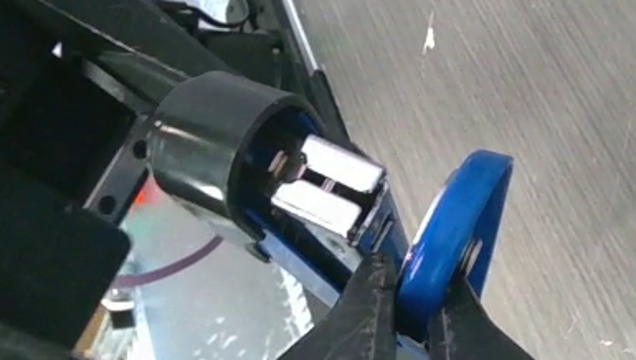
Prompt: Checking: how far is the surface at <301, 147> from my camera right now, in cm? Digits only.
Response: 13.1

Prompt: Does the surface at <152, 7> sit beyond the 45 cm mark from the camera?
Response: No

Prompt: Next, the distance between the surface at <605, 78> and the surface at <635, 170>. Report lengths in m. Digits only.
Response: 0.042

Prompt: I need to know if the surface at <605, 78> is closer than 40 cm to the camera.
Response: Yes

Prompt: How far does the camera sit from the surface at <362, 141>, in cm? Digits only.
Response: 45.6

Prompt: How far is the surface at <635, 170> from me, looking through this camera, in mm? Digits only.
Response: 277

